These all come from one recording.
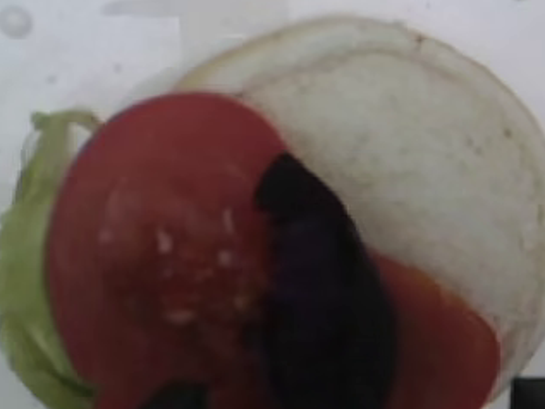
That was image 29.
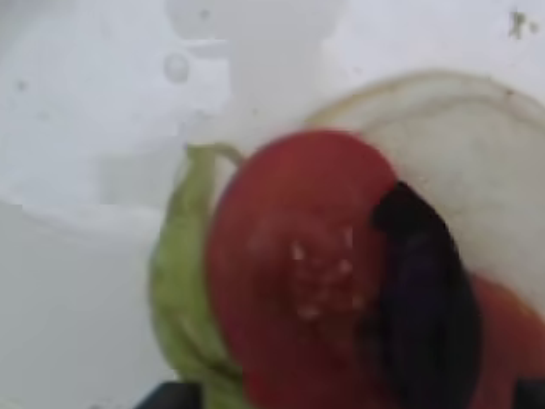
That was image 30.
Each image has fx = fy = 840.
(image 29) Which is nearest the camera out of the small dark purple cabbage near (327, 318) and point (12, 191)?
The small dark purple cabbage near (327, 318) is in front.
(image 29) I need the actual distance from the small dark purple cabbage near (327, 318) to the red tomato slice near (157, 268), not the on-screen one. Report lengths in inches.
~1.2 inches
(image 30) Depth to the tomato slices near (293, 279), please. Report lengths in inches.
The tomato slices near (293, 279) sits about 7.0 inches away.
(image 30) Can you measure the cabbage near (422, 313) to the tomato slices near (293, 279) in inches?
Around 1.1 inches, point to point.
